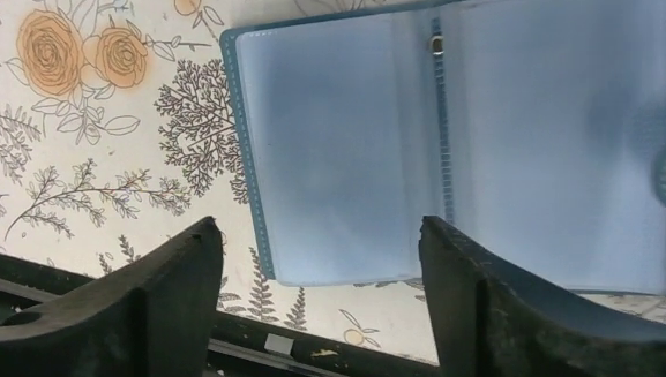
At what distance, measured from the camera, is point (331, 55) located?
16.9cm

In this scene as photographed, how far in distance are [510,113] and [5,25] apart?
22.9 centimetres

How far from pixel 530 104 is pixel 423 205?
49 millimetres

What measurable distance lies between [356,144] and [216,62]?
0.229 ft

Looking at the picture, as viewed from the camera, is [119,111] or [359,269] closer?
[359,269]

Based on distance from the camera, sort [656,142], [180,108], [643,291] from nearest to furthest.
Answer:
[656,142] → [643,291] → [180,108]

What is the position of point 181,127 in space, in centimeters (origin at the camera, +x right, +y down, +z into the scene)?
(-6.5, -2.6, 21.3)

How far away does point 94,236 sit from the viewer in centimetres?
25.0

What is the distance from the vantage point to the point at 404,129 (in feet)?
0.553

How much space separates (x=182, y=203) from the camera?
0.225 meters

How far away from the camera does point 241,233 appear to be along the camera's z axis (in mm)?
220

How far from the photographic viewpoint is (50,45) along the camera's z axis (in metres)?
0.223

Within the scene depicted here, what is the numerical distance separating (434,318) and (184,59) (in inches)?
5.60

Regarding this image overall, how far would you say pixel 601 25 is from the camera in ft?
0.478

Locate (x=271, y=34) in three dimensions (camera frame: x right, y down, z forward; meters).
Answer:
(-0.022, -0.054, 0.173)

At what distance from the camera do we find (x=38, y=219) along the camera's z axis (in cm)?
25.9

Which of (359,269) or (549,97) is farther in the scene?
(359,269)

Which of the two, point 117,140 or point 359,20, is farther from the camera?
point 117,140

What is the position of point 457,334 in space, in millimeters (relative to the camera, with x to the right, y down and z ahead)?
(27, 32, 112)

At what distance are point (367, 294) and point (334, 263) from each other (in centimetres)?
2.8

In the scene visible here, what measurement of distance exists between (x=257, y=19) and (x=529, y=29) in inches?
3.82

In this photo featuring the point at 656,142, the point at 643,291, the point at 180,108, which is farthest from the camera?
the point at 180,108

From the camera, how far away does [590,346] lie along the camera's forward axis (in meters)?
0.057
